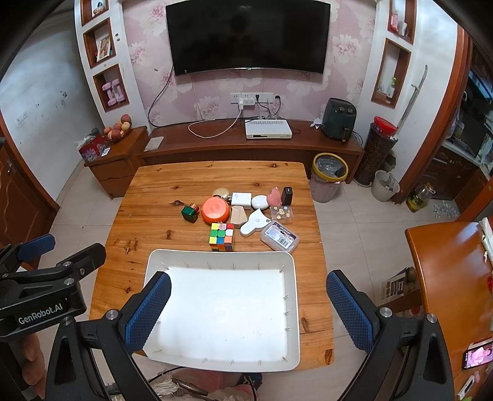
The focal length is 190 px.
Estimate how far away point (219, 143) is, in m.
1.21
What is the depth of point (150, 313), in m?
0.08
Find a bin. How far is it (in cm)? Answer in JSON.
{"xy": [329, 176], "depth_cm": 119.8}
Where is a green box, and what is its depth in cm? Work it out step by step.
Position in the image: (189, 213)
Opposite edges: (185, 220), (195, 204)
Size in pixels = √((195 - 185)² + (220 - 204)²) = 19 px
True size ≈ 5.2 cm
Distance from the camera = focal length · true size / size in pixels = 190 · 5.2 / 19 = 52.0 cm
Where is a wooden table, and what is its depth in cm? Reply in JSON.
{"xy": [154, 197], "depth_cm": 57.2}
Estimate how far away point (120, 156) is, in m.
1.05
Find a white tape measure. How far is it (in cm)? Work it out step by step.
Position in the image: (255, 222)
Opposite edges: (243, 235), (263, 214)
Size in pixels = √((263 - 243)² + (235 - 214)²) = 29 px
True size ≈ 7.9 cm
Distance from the camera = focal length · true size / size in pixels = 190 · 7.9 / 29 = 51.8 cm
